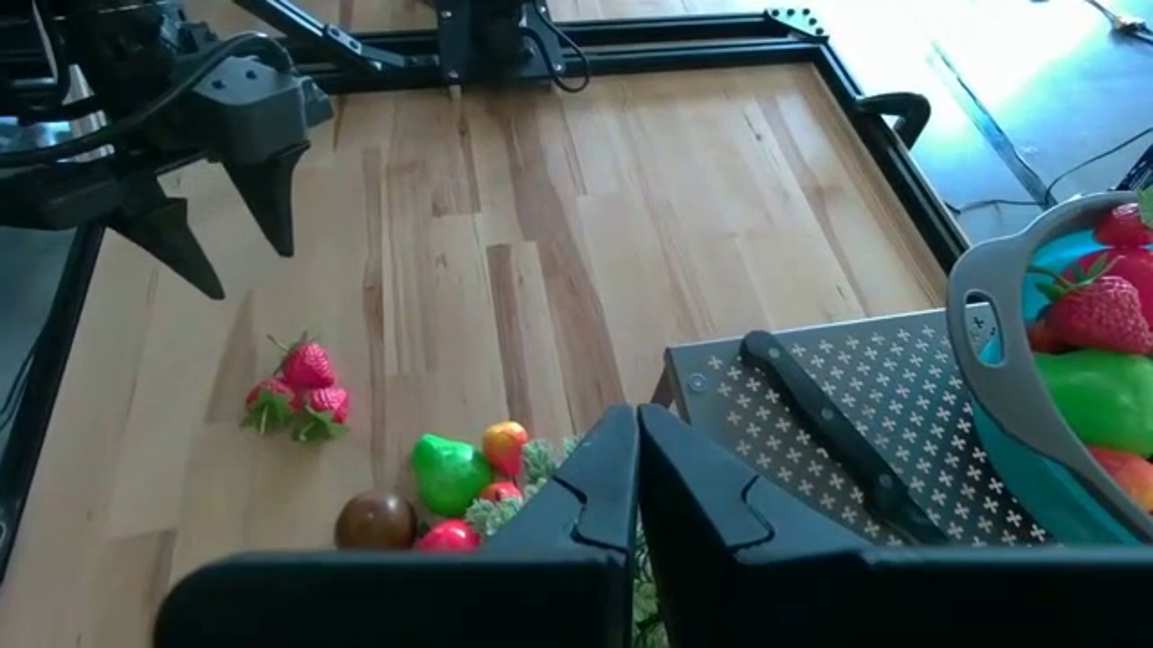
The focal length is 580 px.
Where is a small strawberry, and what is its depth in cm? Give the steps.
Location: (271, 402)
Endpoints: (251, 392), (284, 425)
Apparent span = √((284 - 251)² + (425 - 392)²) = 47 px
True span ≈ 3.1 cm
Distance from the camera = focal length × true span / apparent span = 580 × 3.1 / 47 = 38.3 cm
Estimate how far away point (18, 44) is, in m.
0.56
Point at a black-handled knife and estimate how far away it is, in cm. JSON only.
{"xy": [890, 504], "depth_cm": 26.7}
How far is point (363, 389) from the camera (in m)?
0.43
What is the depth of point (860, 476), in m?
0.28
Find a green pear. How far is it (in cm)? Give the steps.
Location: (451, 465)
Endpoints: (421, 498), (468, 445)
Apparent span = √((468 - 421)² + (498 - 445)²) = 71 px
True span ≈ 4.5 cm
Distance from the camera = focal length × true span / apparent span = 580 × 4.5 / 71 = 36.8 cm
